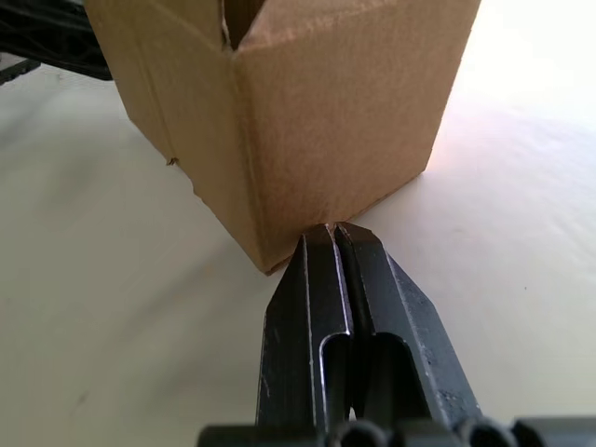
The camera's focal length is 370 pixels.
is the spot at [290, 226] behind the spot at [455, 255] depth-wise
No.
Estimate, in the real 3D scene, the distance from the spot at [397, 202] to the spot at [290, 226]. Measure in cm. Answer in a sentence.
The distance separating the spot at [397, 202] and the spot at [290, 226] is roughly 5.1 cm.
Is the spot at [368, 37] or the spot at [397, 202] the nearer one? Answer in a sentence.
Of the spot at [368, 37] and the spot at [397, 202], the lower depth value goes to the spot at [368, 37].
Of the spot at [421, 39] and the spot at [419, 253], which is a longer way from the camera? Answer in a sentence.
Ranking the spot at [421, 39] and the spot at [419, 253] by depth, the farther comes out as the spot at [419, 253].
